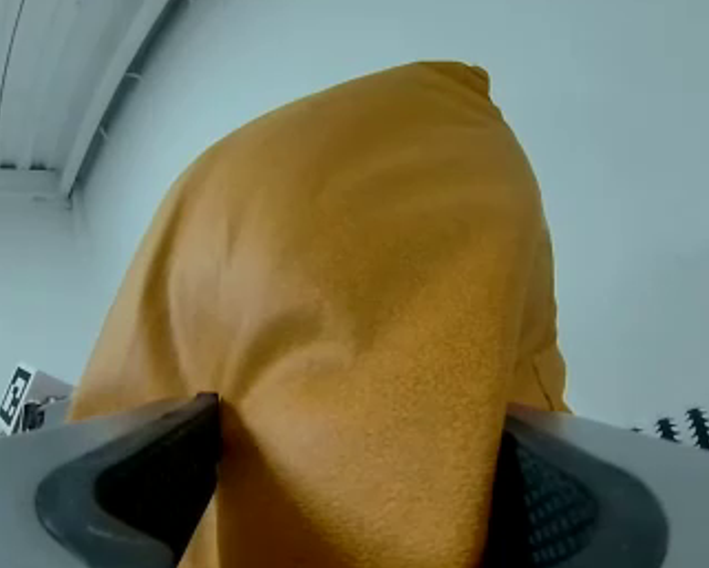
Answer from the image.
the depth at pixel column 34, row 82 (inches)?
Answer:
50.0 in
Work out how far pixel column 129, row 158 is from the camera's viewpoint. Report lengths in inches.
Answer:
64.1 in
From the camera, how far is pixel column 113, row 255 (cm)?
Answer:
188.1 cm
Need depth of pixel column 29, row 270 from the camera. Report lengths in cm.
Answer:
186.5 cm
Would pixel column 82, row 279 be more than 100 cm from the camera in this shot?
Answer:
yes
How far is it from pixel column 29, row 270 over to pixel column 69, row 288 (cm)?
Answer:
33.3 cm
